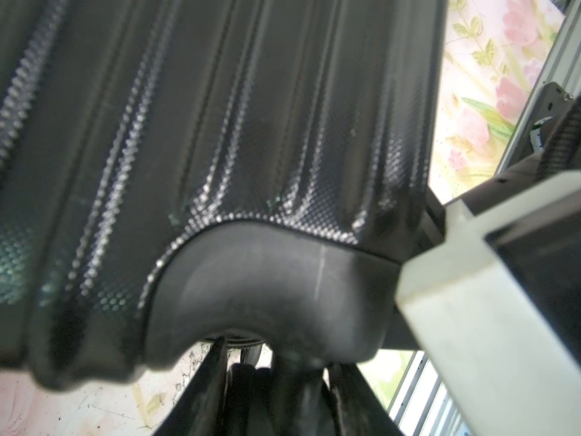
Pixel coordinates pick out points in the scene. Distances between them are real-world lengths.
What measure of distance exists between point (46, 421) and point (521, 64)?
72.9cm

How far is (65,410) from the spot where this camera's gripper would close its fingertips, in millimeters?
267

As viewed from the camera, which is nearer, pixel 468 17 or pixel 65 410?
pixel 65 410

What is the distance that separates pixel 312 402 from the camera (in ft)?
0.205

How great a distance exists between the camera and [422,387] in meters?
0.309

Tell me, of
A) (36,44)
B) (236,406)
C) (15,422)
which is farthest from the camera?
(15,422)

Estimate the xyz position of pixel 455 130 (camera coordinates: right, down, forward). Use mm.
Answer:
(230, -115, 350)

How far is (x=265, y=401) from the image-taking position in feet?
0.213

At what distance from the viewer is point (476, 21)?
0.375 metres

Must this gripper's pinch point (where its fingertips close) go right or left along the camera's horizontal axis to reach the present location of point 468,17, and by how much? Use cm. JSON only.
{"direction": "right", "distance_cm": 27.0}

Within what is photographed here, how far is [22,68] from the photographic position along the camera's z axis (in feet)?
0.144

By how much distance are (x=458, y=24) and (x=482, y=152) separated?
0.184m

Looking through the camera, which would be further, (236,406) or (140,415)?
(140,415)

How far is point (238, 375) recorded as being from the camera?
7.4 cm

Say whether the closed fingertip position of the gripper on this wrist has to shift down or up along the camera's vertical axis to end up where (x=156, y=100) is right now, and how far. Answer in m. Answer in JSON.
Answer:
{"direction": "up", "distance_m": 0.070}

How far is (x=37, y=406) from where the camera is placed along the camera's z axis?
0.215 metres

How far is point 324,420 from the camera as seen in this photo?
0.064 m

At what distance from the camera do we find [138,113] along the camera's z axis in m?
0.047

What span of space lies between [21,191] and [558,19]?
0.699 meters

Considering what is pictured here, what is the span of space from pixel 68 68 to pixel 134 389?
0.934ft

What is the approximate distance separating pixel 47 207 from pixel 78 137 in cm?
1.4

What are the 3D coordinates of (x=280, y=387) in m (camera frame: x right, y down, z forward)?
(-0.003, 0.040, 0.063)

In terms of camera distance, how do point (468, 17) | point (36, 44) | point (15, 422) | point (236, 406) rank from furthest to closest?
point (468, 17) → point (15, 422) → point (236, 406) → point (36, 44)

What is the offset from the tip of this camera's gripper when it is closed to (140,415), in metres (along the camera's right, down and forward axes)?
(-0.142, 0.131, 0.138)

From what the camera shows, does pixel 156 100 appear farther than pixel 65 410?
No

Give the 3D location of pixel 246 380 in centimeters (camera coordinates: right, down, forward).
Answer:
(-1.3, 4.5, 7.2)

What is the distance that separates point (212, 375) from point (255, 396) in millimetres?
13
